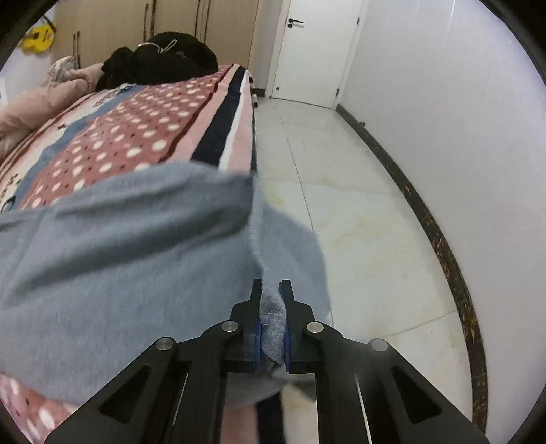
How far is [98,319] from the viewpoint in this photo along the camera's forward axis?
0.095 meters

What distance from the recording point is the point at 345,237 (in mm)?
885

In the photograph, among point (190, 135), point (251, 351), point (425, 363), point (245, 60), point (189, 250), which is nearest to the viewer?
point (251, 351)

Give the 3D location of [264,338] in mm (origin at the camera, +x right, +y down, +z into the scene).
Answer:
(-1, 48, 86)

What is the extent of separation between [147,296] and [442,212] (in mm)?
1385

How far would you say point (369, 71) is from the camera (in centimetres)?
141.5

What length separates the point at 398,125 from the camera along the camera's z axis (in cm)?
122.5

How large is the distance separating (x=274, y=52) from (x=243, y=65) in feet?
2.172

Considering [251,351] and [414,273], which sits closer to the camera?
[251,351]

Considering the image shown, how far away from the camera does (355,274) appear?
2.528 ft

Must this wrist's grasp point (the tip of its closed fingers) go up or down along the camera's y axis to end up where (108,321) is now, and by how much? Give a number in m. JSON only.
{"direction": "down", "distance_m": 0.021}

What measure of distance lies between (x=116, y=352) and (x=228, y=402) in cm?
7.5

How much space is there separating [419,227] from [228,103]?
1224 millimetres

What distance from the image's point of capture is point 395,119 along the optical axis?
49.16 inches

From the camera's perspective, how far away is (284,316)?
0.090 meters

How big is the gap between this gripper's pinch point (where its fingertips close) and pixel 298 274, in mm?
32

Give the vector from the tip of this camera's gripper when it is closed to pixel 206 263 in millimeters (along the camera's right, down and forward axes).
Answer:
(-44, -14, 15)

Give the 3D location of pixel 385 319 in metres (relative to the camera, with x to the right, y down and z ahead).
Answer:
(0.449, 0.332, 0.659)

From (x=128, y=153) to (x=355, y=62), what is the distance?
2498 mm

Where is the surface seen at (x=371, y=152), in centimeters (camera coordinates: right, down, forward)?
(88.4, -68.3, 155.0)

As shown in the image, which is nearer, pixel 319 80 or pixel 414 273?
pixel 414 273

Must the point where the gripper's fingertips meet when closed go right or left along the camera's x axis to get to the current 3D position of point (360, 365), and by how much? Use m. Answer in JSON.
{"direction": "right", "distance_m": 0.031}

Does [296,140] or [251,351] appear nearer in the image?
[251,351]

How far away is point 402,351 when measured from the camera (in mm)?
575

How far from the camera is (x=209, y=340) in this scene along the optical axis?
6.8 centimetres

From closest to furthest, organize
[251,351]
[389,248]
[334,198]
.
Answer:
[251,351] < [389,248] < [334,198]

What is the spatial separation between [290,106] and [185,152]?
85.34 inches
